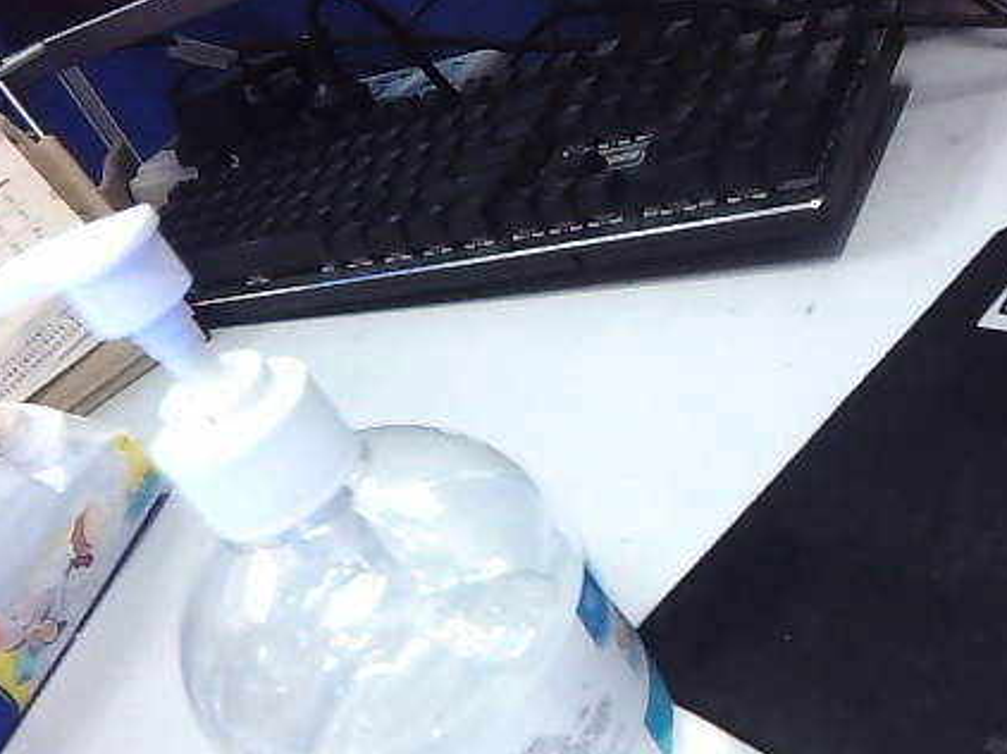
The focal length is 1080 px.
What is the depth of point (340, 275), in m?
0.502
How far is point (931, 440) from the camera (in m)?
0.304
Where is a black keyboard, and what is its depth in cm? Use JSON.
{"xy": [705, 139], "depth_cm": 40.7}
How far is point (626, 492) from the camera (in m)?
0.338
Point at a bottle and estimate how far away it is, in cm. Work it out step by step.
Location: (414, 669)
Opposite edges: (182, 659), (494, 451)
Size in pixels = sqrt((494 - 182)^2 + (659 - 451)^2) = 375 px
True size: about 7.2 cm
Depth = focal length * true size / size in pixels = 1080 * 7.2 / 375 = 20.7 cm
